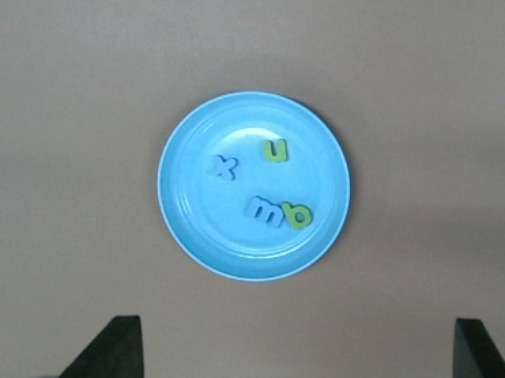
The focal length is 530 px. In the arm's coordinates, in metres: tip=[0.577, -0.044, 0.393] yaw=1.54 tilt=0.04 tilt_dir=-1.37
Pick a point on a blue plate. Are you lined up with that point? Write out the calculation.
Blue plate: pixel (252, 173)
Spot straight below the gripper: (335, 172)
Offset right in the image ≈ -0.088 m
Offset up in the image ≈ -0.002 m
Image right, in the arm's axes = (cos(yaw), sin(yaw)) = (cos(1.54), sin(1.54)) = (0.031, 1.000)
Image up, in the arm's axes = (-sin(yaw), cos(yaw)) = (-1.000, 0.031)
Move = offset right · image right + offset up · image up = -0.088 · (0.031, 1.000) + (-0.002) · (-1.000, 0.031) = (-0.001, -0.088) m
Goal = tip + move = (0.577, -0.044) + (-0.001, -0.088) = (0.576, -0.132) m
Distance to move = √((-0.001)² + (-0.088)²) = 0.088 m
Lined up (within 0.02 m)? 0.088 ≥ 0.02, so no
